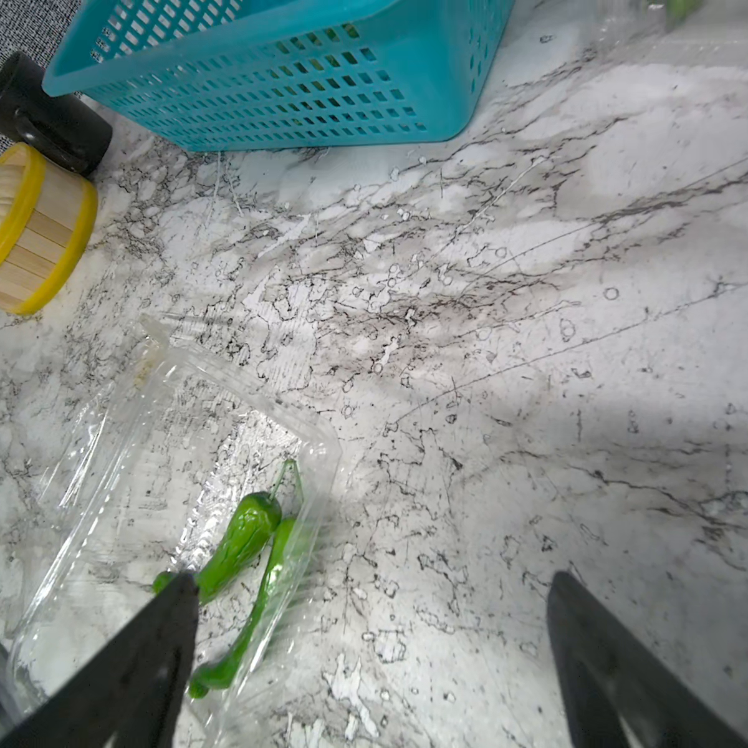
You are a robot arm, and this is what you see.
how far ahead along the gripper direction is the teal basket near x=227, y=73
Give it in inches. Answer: 8.8
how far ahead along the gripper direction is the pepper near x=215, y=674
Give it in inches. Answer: 1.9
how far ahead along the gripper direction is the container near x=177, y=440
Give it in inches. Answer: 6.6
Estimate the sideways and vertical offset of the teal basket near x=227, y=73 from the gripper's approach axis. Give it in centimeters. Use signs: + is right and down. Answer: [-8.6, -11.9]
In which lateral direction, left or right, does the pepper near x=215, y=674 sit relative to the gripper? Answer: left
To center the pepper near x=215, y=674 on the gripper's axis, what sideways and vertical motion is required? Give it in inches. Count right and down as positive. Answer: [-2.9, 4.6]
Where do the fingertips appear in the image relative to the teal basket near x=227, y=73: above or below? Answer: below
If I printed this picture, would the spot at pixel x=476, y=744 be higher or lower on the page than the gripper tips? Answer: lower
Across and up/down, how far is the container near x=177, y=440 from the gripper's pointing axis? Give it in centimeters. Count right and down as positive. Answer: [-13.3, 8.2]
